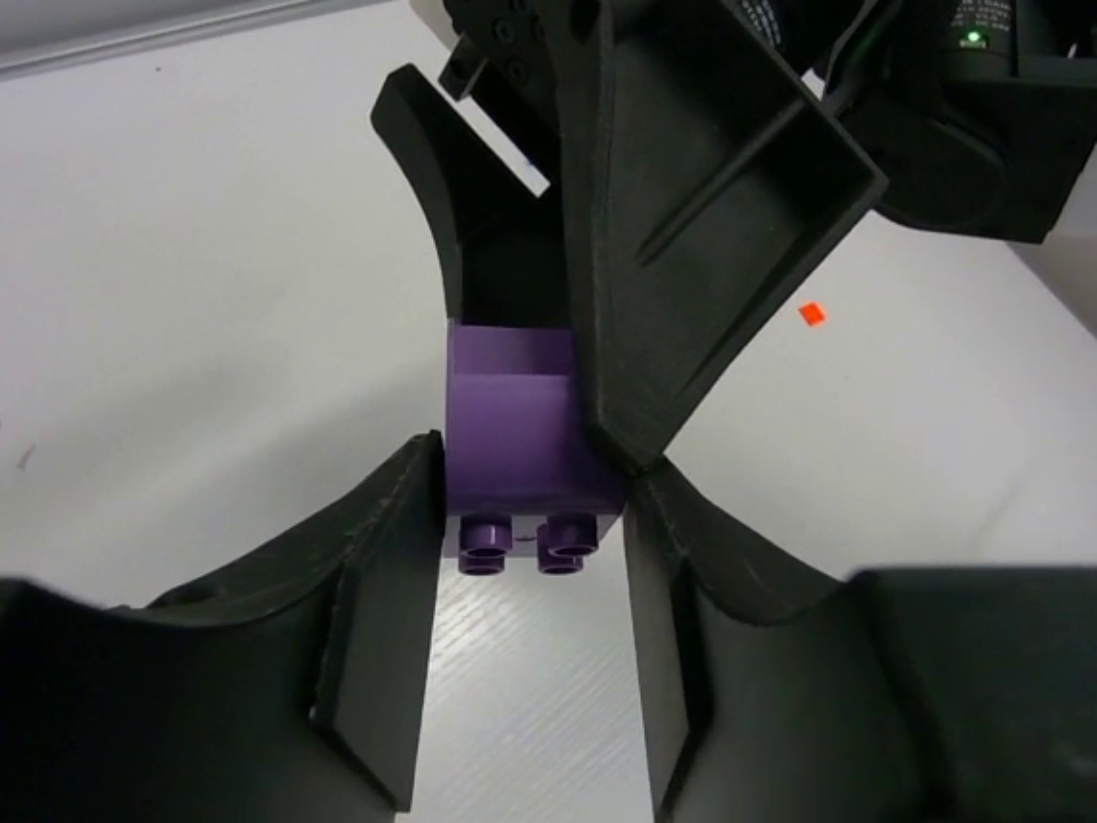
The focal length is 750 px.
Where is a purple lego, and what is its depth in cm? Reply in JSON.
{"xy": [528, 478], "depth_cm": 12.9}
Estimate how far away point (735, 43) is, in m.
0.143
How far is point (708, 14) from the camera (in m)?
0.142
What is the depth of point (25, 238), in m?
0.402
